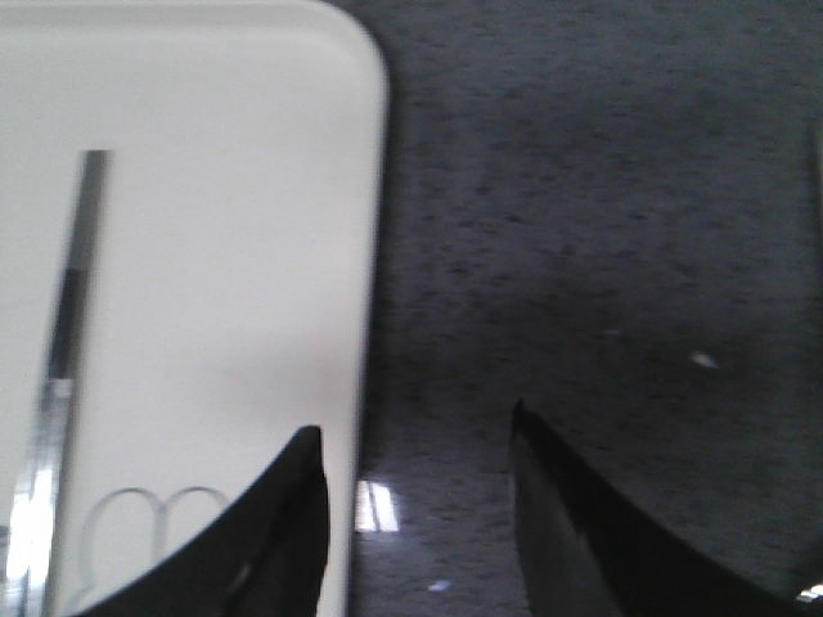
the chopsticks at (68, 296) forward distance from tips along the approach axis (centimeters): 9.8
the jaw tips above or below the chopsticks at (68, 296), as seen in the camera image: below
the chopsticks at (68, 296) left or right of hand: left
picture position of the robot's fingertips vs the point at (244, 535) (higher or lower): higher
